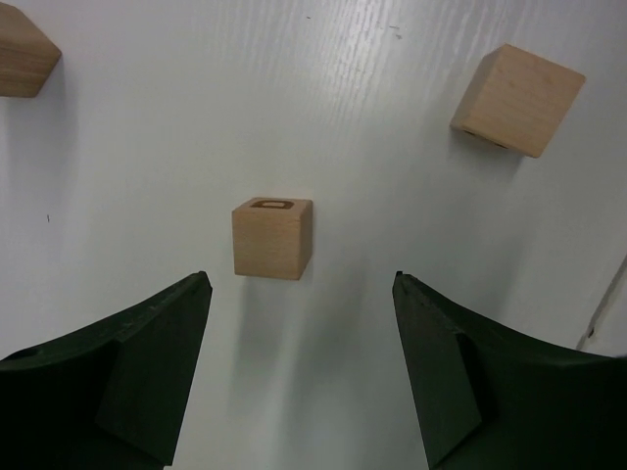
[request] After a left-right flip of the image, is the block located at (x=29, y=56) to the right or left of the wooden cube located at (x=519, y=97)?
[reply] right
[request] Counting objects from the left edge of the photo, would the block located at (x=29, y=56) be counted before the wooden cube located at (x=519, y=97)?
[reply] yes
